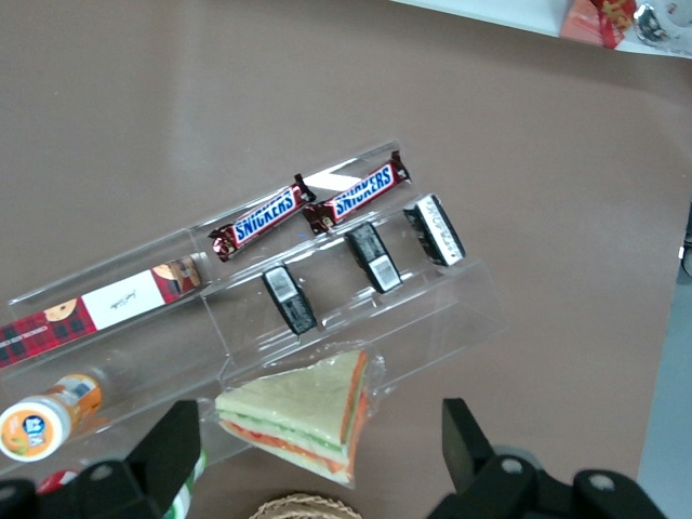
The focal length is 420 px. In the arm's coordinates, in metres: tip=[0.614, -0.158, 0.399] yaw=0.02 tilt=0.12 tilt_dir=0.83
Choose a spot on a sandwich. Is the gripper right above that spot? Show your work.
Sandwich: at (304, 415)
Where the gripper would land: (320, 289)
Gap right in the image ≈ -0.017 m
Gap up in the image ≈ -0.078 m
Image right, in the arm's axes = (cos(yaw), sin(yaw)) = (cos(0.02), sin(0.02)) = (1.000, 0.020)
Image up, in the arm's axes = (-sin(yaw), cos(yaw)) = (-0.020, 1.000)
Move = gap right × image right + gap up × image up = -0.017 × (1.000, 0.020) + (-0.078) × (-0.020, 1.000) = (-0.015, -0.078) m
New position = tip + move = (0.614, -0.158) + (-0.015, -0.078) = (0.599, -0.236) m
Length of the move = √((-0.015)² + (-0.078)²) = 0.079 m
Lined up (within 0.02 m)? 0.079 ≥ 0.02, so no
